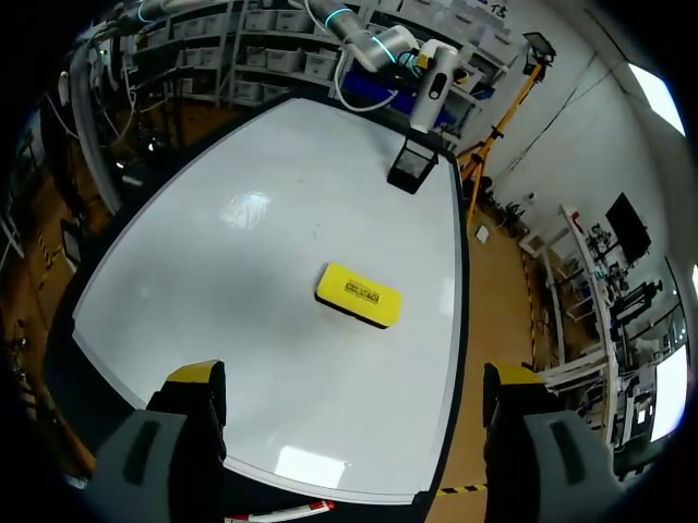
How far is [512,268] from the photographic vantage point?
183.0 centimetres

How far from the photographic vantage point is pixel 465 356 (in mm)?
317

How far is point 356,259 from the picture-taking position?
13.67 inches

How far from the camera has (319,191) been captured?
0.400 metres

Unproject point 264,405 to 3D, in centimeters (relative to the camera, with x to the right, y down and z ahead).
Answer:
(-10.1, 15.5, 20.8)

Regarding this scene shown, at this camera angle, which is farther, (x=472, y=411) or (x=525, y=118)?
(x=525, y=118)

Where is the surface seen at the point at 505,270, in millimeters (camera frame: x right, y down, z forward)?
(1372, 38, 1771)

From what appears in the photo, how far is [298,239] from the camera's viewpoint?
334mm

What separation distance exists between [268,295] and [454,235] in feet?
1.259

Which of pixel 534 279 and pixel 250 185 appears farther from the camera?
pixel 534 279

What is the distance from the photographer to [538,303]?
1.739 m

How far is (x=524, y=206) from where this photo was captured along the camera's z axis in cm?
226.0

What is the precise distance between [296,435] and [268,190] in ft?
1.224

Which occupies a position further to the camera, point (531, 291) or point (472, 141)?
point (472, 141)

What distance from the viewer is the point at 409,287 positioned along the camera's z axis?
35.2cm

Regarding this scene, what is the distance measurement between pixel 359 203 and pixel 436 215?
0.597 ft

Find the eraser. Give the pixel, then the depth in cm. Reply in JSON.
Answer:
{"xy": [359, 295], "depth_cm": 29.0}

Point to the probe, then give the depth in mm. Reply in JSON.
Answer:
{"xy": [436, 82], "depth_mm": 285}

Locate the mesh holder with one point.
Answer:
[413,163]

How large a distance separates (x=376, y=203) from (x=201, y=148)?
409mm
